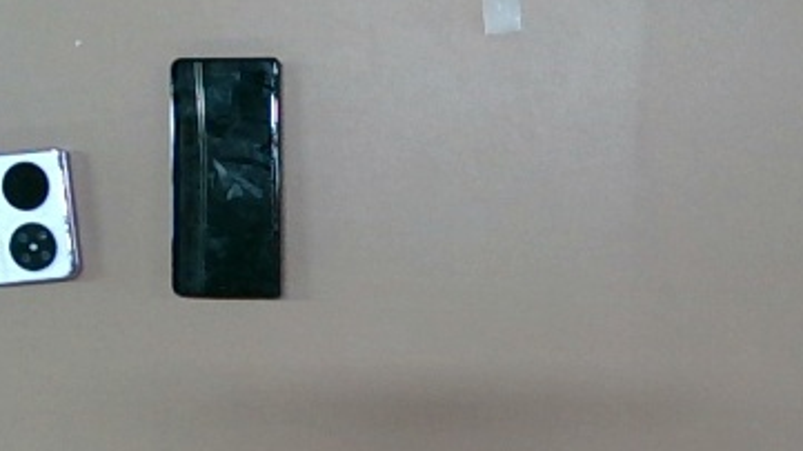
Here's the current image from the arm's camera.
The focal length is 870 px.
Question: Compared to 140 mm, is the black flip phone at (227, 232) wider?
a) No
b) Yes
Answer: a) No

